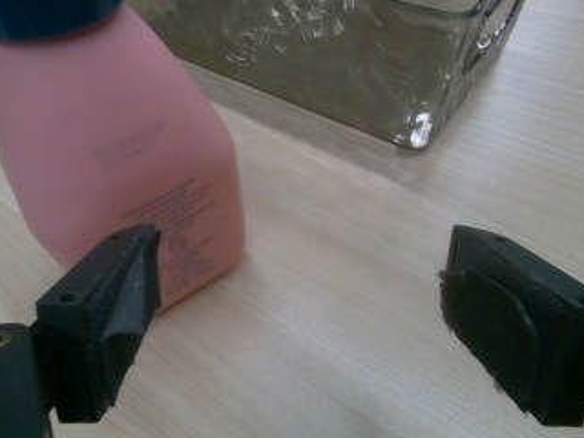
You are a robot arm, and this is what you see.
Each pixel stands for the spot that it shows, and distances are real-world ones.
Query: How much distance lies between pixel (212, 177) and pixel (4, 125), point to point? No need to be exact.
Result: 6 cm.
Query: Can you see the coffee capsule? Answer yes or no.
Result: No.
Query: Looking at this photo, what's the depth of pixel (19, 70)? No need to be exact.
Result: 9 cm.
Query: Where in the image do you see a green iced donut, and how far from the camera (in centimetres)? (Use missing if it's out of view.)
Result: missing
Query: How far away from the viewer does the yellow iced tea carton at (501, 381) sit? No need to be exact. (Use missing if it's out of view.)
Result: missing
